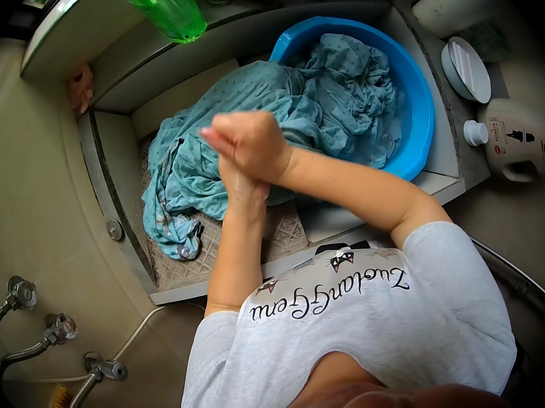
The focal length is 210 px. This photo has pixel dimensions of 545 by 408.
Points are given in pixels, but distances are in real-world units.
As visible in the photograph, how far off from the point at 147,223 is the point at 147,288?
14.9 cm

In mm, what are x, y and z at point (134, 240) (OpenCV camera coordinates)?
(-290, 75, 367)

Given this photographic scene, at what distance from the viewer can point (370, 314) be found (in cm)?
15.1

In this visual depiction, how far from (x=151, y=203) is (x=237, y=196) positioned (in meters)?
0.199

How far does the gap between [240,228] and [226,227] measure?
2.1 cm

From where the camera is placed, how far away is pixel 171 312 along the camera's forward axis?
1.492 feet

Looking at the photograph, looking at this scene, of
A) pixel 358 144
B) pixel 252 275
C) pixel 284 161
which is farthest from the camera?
pixel 358 144

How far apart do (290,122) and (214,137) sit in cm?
12.7

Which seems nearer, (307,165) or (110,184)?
(307,165)

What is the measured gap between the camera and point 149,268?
1.250 feet

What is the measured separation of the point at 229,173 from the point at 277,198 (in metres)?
0.123

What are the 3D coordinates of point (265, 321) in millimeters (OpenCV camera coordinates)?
(-7, 129, 205)

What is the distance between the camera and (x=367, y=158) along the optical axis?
0.449m

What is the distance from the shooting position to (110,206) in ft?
1.091

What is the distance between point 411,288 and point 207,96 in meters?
0.457

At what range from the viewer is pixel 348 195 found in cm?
24.7

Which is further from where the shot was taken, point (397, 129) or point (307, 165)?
point (397, 129)

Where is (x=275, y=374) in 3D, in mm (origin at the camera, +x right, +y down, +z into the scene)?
(4, 159, 148)

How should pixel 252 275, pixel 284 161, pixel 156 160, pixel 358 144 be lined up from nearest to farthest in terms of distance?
pixel 284 161 < pixel 252 275 < pixel 156 160 < pixel 358 144

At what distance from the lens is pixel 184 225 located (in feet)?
1.233

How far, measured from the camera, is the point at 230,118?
0.694 ft

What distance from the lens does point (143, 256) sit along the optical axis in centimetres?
37.8
